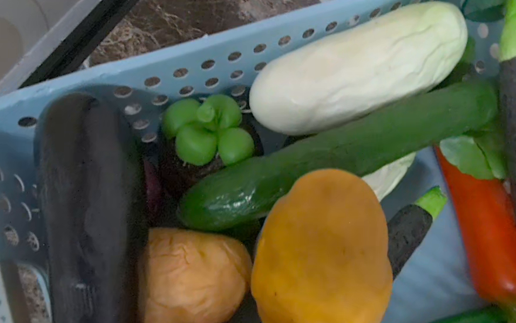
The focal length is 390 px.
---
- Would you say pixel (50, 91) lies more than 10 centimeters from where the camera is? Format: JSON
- {"value": true}
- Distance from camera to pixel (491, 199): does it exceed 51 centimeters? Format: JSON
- {"value": false}
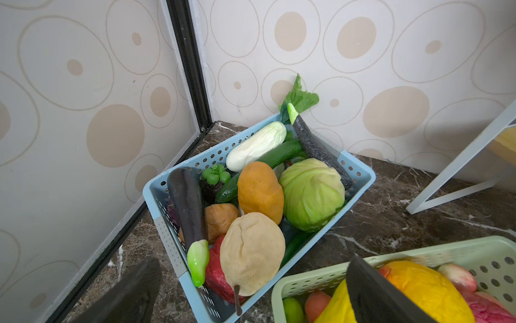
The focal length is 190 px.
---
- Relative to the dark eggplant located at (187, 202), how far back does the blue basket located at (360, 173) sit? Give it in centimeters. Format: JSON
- {"value_cm": 6.7}
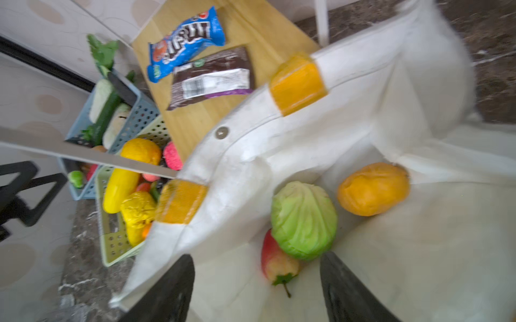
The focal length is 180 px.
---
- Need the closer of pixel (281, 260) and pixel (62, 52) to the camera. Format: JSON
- {"value": "pixel (281, 260)"}
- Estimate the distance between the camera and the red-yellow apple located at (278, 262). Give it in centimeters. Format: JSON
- {"value_cm": 26.2}
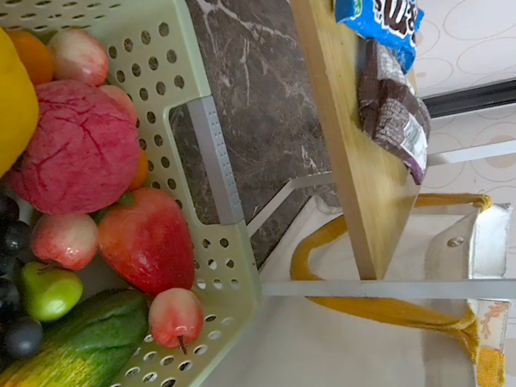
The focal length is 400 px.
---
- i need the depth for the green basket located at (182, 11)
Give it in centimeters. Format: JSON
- {"value_cm": 24.5}
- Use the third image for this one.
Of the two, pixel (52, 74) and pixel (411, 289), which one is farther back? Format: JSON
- {"value": "pixel (52, 74)"}
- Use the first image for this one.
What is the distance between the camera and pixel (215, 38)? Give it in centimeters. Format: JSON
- {"value_cm": 21.2}
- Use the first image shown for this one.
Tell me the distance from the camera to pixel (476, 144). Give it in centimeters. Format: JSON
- {"value_cm": 22.6}
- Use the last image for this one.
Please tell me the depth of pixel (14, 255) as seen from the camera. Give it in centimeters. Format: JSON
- {"value_cm": 20.7}
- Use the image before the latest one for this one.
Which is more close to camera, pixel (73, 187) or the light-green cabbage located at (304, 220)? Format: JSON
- {"value": "light-green cabbage located at (304, 220)"}
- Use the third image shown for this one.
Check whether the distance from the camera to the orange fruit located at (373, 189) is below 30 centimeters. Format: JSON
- {"value": true}
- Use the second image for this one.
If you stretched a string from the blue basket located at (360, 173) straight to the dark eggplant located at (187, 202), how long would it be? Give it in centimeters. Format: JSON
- {"value_cm": 26.6}
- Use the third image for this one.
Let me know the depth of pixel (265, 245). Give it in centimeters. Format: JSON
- {"value_cm": 29.4}
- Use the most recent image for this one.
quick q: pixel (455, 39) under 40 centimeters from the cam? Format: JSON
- {"value": false}
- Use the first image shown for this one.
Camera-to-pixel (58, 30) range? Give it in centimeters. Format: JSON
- {"value_cm": 36.1}
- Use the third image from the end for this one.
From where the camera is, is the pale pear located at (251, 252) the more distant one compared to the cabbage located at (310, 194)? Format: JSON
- {"value": false}
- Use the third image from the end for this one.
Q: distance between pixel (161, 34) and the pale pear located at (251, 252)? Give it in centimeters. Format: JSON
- {"value_cm": 40.3}
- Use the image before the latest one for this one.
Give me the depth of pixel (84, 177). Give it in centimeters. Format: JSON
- {"value_cm": 48.1}
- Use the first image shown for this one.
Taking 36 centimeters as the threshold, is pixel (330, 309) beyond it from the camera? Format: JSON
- {"value": false}
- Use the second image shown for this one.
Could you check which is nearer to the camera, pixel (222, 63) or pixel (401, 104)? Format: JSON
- {"value": "pixel (401, 104)"}
